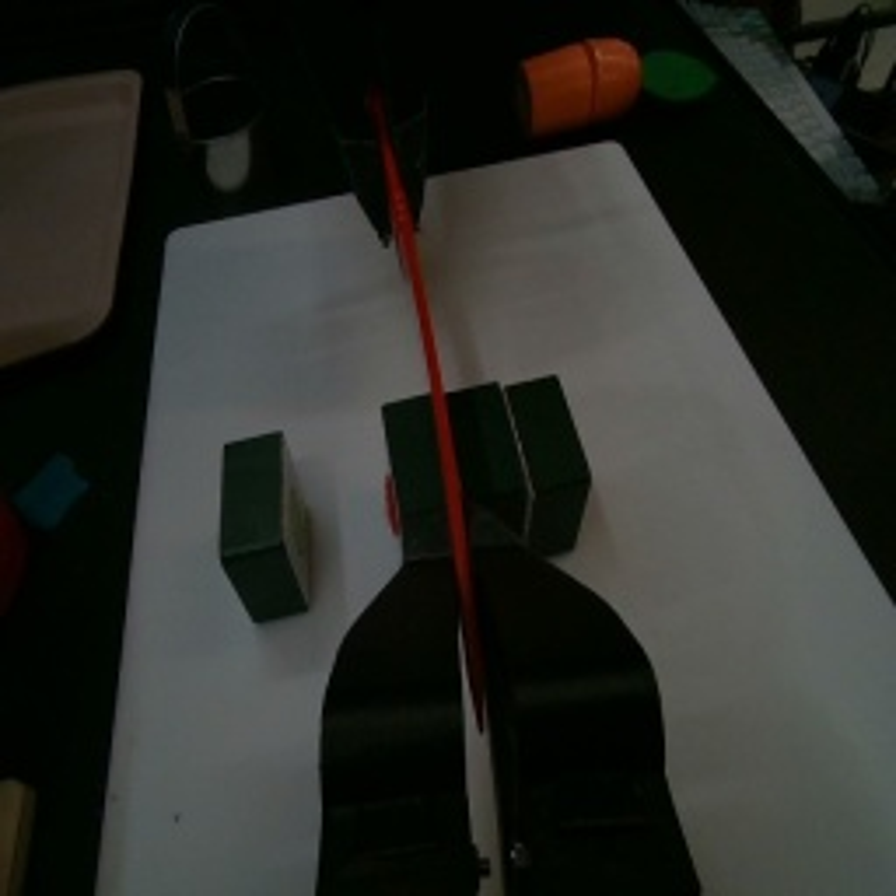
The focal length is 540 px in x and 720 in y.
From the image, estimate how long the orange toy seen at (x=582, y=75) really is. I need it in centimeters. Around 7.9 centimeters
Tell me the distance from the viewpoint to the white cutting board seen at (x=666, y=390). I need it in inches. Around 9.8 inches
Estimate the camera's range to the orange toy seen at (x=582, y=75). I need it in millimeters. Around 341 millimeters
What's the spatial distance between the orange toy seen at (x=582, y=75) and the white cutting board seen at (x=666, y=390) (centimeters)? Around 18.3 centimeters
